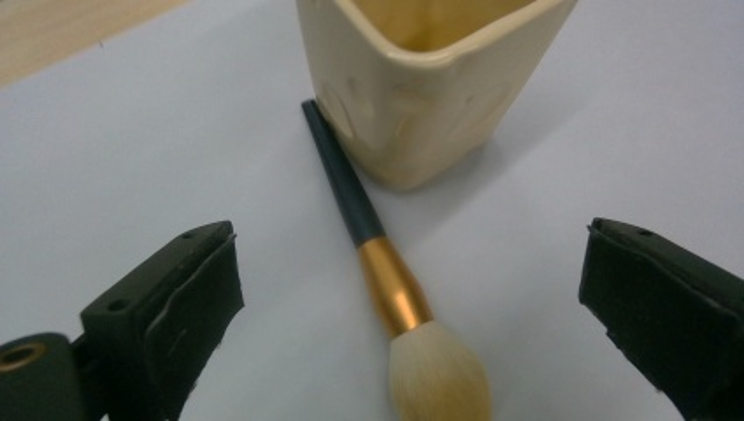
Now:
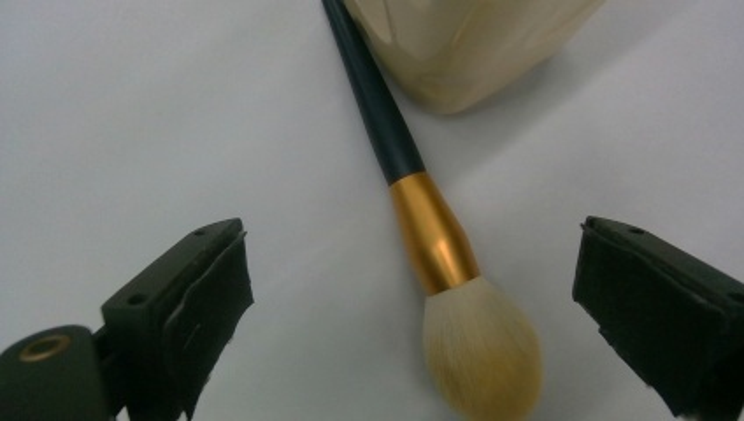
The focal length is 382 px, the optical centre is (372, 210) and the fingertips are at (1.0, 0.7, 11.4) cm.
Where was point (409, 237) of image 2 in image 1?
[373, 289]
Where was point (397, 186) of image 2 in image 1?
[363, 249]
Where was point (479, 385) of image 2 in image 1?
[434, 413]
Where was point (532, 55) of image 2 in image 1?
[463, 144]
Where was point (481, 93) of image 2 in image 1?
[427, 174]
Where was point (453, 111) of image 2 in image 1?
[406, 188]
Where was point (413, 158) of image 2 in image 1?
[375, 225]
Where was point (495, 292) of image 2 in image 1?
[446, 333]
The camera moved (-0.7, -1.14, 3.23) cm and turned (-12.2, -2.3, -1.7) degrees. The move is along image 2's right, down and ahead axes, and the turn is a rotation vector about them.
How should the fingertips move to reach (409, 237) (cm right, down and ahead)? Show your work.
Same point in image 1: (373, 289)
Lens distortion: small
Corrected for the turn = (373, 289) rotated by (12.2, 2.3, 1.7) degrees = (387, 207)
Disparity in y = 207 - 237 = -30 px
Pixels from centre = 207 - 210 = -3 px
Depth = (focal length * move down - pixels from centre * move ahead) / disparity = (382 * (-1.14) - (-3) * 3.23) / (-30) = (-435.48 - (-9.69)) / (-30) = -425.79 / (-30) = 14.2 cm
Right of the camera = (x - centre x) * depth / focal length = (409 - 372) * 14.2 / 382 = 1.4 cm
Down from the camera = (y - centre y) * depth / focal length = (237 - 210) * 14.2 / 382 = 1.0 cm
From the fingertips = (right, down, depth) - fingertips = (1.4, 1.0, 14.2) - (1.0, 0.7, 11.4) = (0.4, 0.3, 2.8) cm
Between the fingers? no
